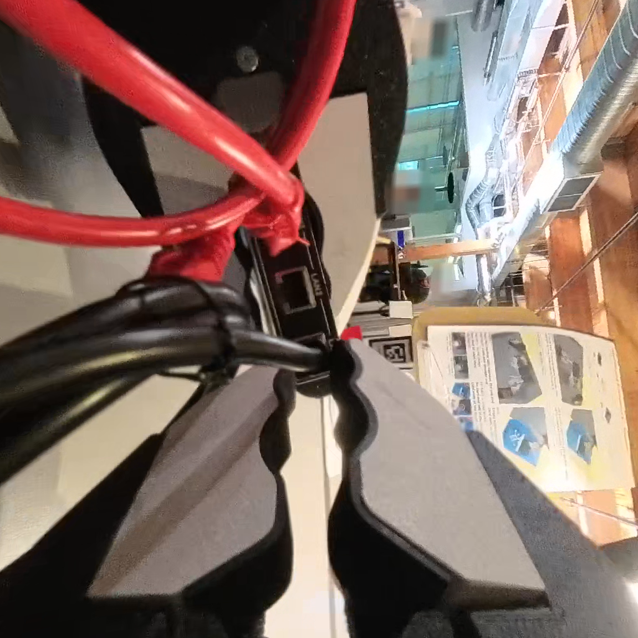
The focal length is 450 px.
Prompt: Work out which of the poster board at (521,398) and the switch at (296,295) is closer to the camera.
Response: the switch

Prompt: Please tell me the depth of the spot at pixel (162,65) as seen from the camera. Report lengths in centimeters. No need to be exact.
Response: 14 cm

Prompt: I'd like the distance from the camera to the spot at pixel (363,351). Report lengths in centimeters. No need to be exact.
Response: 12 cm

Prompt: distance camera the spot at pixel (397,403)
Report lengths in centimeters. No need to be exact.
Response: 10 cm

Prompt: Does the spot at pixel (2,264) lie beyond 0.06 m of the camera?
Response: yes

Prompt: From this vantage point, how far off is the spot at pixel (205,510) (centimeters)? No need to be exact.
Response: 7 cm

